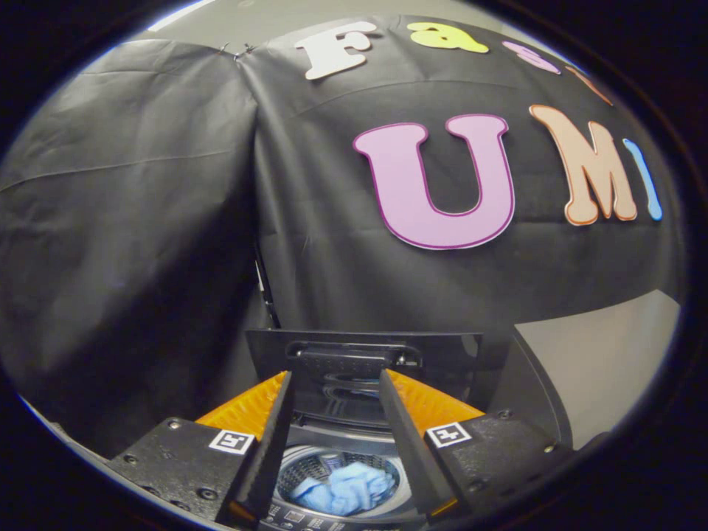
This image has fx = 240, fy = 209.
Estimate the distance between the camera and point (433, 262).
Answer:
453 millimeters
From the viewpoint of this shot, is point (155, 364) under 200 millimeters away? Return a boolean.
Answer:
False
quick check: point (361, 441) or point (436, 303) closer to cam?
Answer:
Point (361, 441)
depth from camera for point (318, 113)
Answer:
449 millimeters
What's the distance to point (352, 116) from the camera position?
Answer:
426 millimeters
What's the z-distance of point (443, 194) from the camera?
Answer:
414 millimeters
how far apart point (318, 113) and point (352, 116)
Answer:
86 millimeters
